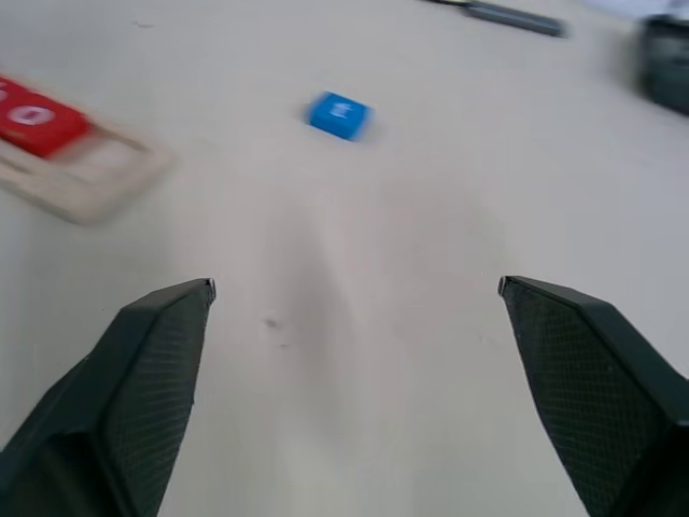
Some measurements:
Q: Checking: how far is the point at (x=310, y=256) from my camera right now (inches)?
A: Approx. 7.7 in
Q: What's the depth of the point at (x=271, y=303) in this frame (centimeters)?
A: Approx. 17.7 cm
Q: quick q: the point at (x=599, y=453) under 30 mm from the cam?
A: No
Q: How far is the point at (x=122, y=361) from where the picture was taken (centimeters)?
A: Approx. 6.2 cm
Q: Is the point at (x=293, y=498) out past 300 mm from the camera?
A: No
